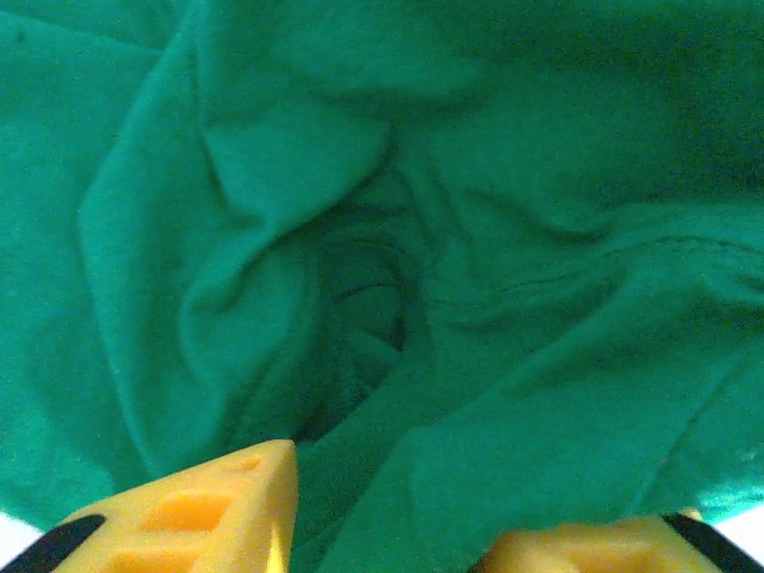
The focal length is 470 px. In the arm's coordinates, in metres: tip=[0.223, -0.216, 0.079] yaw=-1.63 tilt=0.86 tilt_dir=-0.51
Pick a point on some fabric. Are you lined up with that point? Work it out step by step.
Fabric: pixel (438, 244)
Where the gripper would land, going straight down: (352, 461)
Gap right in the image ≈ 0.018 m
Gap up in the image ≈ 0.052 m
Image right, in the arm's axes = (cos(yaw), sin(yaw)) = (cos(-1.63), sin(-1.63)) = (-0.059, -0.998)
Image up, in the arm's axes = (-sin(yaw), cos(yaw)) = (0.998, -0.059)
Move = gap right · image right + gap up · image up = 0.018 · (-0.059, -0.998) + 0.052 · (0.998, -0.059) = (0.051, -0.021) m
New position = tip + move = (0.223, -0.216) + (0.051, -0.021) = (0.274, -0.237) m
Distance to move = √(0.051² + (-0.021)²) = 0.055 m
Lined up (within 0.02 m)? 0.055 ≥ 0.02, so no
